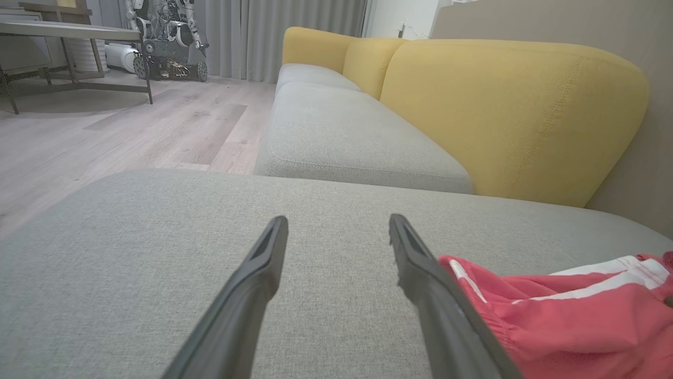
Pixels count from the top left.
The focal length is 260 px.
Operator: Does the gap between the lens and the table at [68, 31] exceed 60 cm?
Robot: Yes.
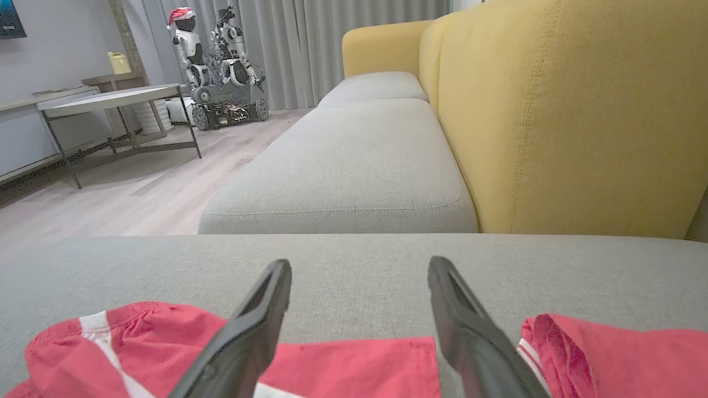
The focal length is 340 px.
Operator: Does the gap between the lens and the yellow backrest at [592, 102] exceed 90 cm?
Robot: No.
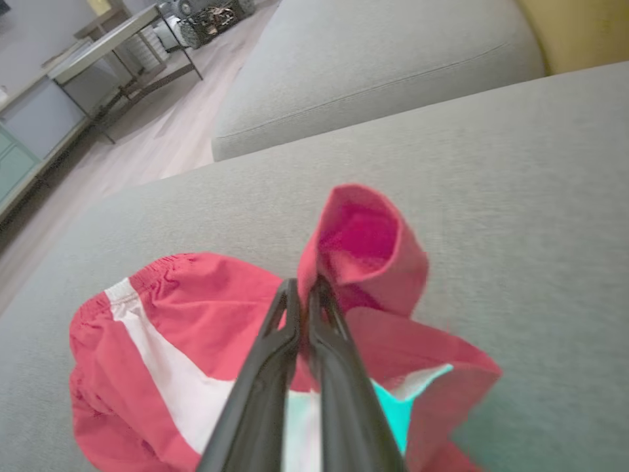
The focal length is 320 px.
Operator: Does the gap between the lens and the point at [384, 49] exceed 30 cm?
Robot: Yes.
